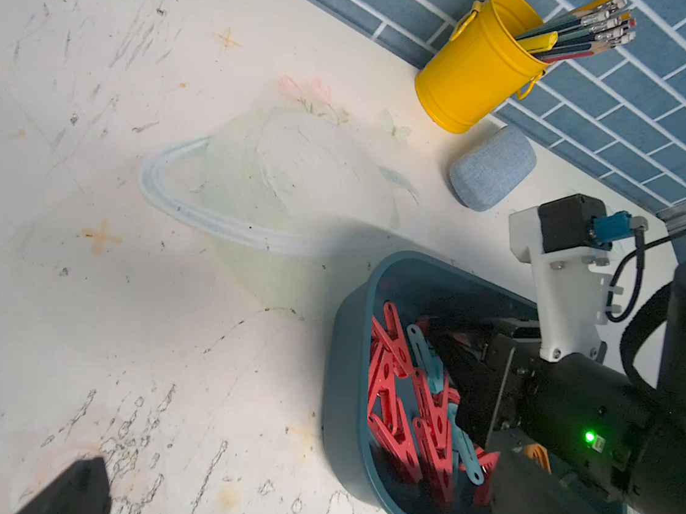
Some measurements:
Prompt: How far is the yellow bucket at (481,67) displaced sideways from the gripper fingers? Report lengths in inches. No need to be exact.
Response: 8in right

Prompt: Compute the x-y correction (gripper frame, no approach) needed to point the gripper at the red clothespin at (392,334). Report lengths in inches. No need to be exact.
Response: 3in right / 6in down

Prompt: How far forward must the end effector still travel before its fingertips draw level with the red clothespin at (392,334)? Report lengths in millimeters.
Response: About 204mm

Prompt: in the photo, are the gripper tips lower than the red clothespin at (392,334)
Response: Yes

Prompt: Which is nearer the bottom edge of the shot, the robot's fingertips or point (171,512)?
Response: Point (171,512)

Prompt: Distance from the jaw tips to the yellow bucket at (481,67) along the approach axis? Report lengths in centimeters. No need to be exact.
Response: About 39cm

